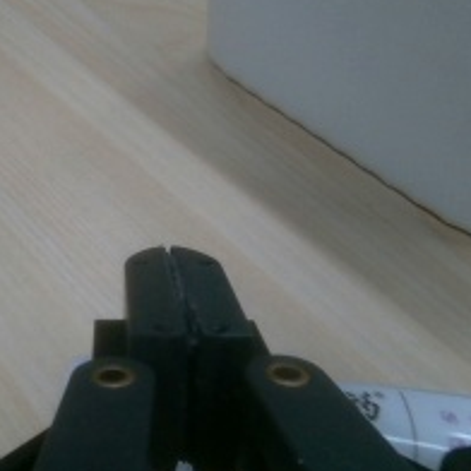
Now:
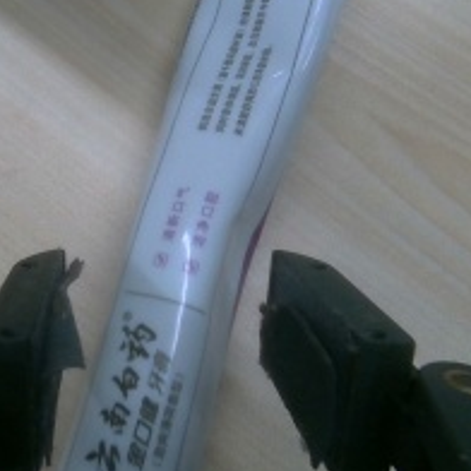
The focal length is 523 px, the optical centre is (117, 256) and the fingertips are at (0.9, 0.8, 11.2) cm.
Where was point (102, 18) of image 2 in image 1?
[445, 279]
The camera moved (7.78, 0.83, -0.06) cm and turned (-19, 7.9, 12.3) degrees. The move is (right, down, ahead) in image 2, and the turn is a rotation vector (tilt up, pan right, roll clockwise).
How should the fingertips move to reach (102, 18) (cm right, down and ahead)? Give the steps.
Match in image 1: (445, 279)
Lens distortion: small
Without the rotation = (445, 279) rotated by (19, -7.9, -12.3) degrees = (347, 43)
Parallax in x = 347 - 102 = 245 px
Pixels from centre = 347 - 117 = 230 px
Depth = (focal length · move right - pixels from centre · move ahead) / parallax = (523 · 7.78 - 230 · (-0.06)) / 245 = (4068.94 - (-13.8)) / 245 = 4082.74 / 245 = 16.7 cm
Right of the camera = (x - centre x) · depth / focal length = (102 - 117) · 16.7 / 523 = -0.5 cm
Down from the camera = (y - centre y) · depth / focal length = (18 - 256) · 16.7 / 523 = -7.6 cm
From the fingertips = (right, down, depth) - fingertips = (-0.5, -7.6, 16.7) - (0.9, 0.8, 11.2) = (-1.4, -8.4, 5.5) cm
Is that point where the fingertips would close? no
